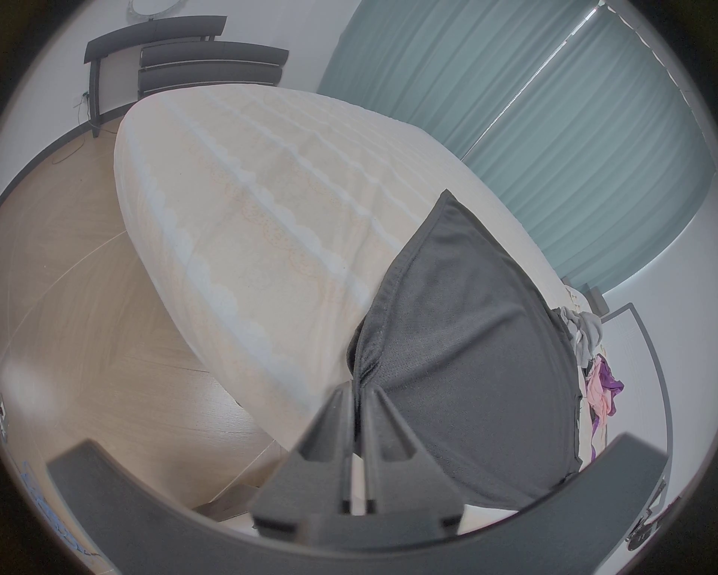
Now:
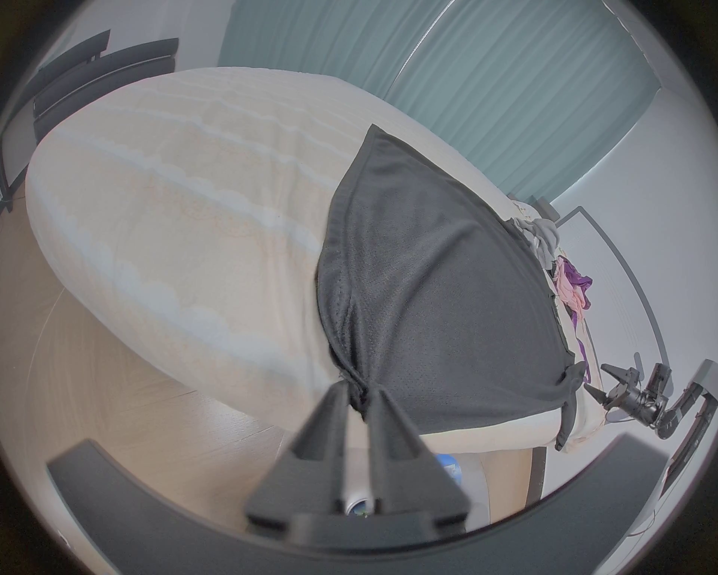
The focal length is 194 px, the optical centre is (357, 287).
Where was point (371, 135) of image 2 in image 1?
[443, 200]
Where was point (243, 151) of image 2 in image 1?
[327, 193]
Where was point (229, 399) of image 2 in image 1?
[248, 403]
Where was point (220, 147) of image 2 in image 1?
[308, 183]
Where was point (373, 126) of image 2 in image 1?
[446, 191]
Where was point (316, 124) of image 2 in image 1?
[396, 180]
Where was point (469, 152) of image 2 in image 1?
[532, 227]
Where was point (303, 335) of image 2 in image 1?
[332, 377]
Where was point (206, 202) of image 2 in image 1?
[286, 233]
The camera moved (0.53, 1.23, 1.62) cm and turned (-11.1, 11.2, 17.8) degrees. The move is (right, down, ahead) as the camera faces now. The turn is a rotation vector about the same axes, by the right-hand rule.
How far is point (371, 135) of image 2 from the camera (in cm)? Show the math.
Match in image 1: (443, 200)
Lens distortion: too large to triangulate
Depth by eye ≈ 27.6 cm
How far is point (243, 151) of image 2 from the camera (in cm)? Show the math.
Match in image 1: (327, 193)
Lens distortion: too large to triangulate
Depth by eye ≈ 13.4 cm
